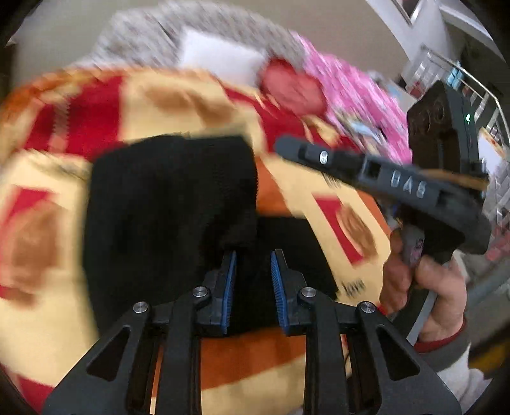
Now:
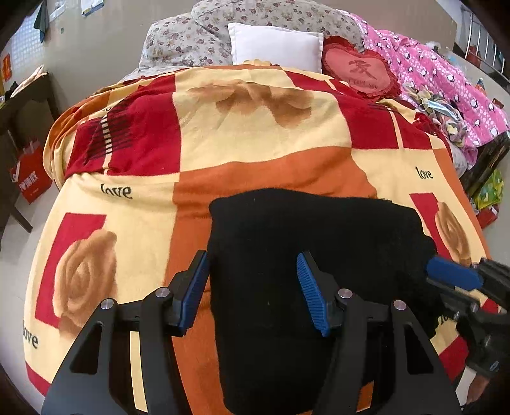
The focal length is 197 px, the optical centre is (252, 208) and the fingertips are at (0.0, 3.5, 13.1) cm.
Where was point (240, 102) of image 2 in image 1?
[176, 106]
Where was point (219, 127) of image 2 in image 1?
[154, 124]
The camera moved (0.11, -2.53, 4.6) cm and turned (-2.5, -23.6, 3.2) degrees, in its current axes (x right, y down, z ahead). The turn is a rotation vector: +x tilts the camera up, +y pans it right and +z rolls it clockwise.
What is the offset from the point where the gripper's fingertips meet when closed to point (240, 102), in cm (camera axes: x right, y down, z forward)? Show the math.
In image 1: (176, 106)
Lens distortion: too large to triangulate
Depth ≈ 25.1 cm
Right of the camera ≈ -1.7 cm
Down from the camera ≈ -15.2 cm
Offset = (right, down, depth) - fingertips = (-1.7, -15.2, 25.1) - (0.0, 3.5, 13.1) = (-1.7, -18.7, 12.0) cm
Would closing now pinch that exact spot? no
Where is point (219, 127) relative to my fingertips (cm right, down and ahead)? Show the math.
In image 1: (154, 124)
Lens distortion: too large to triangulate
Depth ≈ 25.6 cm
Right of the camera ≈ -4.7 cm
Down from the camera ≈ -11.3 cm
Offset = (right, down, depth) - fingertips = (-4.7, -11.3, 25.6) - (0.0, 3.5, 13.1) = (-4.7, -14.8, 12.5) cm
Would closing now pinch that exact spot? no
